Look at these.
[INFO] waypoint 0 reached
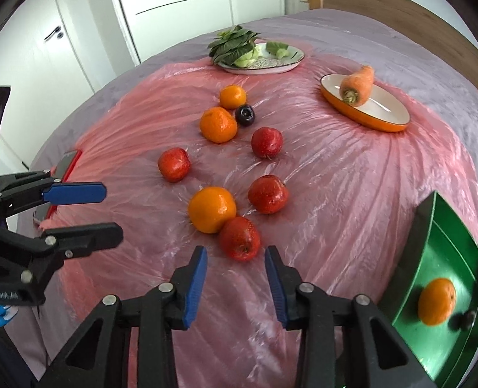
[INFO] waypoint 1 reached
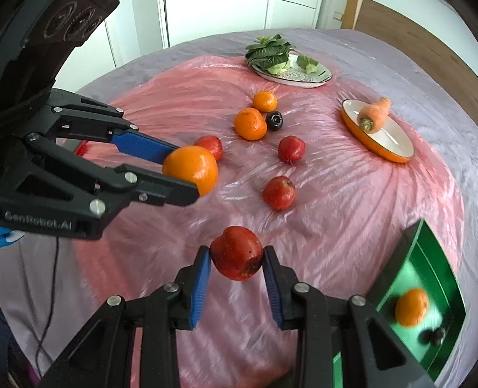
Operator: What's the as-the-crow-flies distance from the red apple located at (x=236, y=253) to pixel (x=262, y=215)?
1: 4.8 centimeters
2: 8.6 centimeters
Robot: 2
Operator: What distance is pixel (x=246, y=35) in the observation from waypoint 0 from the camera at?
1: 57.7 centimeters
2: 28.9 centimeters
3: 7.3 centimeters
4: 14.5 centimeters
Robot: 2
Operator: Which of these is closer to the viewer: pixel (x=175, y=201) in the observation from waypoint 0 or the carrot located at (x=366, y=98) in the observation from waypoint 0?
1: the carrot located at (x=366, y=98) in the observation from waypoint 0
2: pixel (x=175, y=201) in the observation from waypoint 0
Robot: 2
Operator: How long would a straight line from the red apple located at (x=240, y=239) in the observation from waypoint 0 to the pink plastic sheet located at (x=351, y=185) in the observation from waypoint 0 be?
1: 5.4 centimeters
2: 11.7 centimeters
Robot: 2
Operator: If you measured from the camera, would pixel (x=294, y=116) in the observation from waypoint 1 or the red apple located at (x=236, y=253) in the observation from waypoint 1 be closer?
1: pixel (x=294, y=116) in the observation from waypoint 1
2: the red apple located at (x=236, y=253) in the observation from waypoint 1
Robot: 2
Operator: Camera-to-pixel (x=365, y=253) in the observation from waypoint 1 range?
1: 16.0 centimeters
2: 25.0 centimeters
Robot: 1
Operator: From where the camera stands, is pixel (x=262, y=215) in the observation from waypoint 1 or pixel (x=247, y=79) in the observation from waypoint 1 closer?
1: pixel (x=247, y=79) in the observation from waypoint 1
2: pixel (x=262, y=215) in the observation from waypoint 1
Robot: 2
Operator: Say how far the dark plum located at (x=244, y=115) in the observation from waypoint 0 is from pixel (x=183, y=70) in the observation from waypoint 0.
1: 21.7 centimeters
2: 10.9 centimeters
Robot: 1
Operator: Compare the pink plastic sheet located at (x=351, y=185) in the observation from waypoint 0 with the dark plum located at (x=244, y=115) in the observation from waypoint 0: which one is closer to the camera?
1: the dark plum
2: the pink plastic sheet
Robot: 2
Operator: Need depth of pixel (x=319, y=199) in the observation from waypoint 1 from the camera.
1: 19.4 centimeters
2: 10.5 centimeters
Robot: 1
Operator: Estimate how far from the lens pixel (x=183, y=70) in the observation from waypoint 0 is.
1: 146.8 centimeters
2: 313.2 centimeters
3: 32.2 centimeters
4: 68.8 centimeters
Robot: 3
